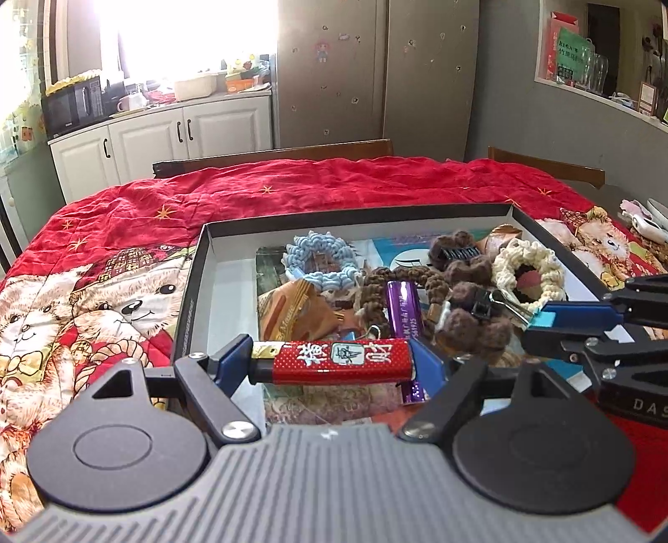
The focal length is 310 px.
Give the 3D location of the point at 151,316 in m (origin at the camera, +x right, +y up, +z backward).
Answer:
(-0.142, -0.041, -0.214)

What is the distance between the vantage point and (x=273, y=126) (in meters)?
1.49

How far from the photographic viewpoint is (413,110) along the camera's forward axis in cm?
122.4

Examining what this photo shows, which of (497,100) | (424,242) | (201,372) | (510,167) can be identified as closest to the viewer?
(201,372)

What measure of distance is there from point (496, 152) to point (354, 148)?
344 mm

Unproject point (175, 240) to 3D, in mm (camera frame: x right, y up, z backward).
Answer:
(-164, 26, -300)

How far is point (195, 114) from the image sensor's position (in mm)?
1352

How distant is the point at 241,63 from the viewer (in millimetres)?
1416

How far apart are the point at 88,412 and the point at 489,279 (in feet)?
0.80

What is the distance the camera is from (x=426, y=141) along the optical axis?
1320 mm

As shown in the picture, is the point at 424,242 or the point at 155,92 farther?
the point at 155,92

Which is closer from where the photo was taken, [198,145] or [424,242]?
[424,242]

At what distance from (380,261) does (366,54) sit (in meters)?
1.16

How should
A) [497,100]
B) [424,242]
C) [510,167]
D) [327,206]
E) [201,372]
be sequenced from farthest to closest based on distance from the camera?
1. [497,100]
2. [510,167]
3. [327,206]
4. [424,242]
5. [201,372]

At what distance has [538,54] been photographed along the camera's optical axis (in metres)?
0.83

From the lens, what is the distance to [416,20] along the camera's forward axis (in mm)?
975

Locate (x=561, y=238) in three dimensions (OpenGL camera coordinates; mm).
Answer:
(298, 35, -319)

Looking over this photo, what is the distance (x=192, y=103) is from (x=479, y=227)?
1542mm

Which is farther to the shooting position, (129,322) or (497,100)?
(497,100)

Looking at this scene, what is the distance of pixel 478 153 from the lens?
4.521 feet

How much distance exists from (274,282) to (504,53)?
4.895 feet

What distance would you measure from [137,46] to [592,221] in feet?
7.75

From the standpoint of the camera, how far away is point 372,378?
135 mm
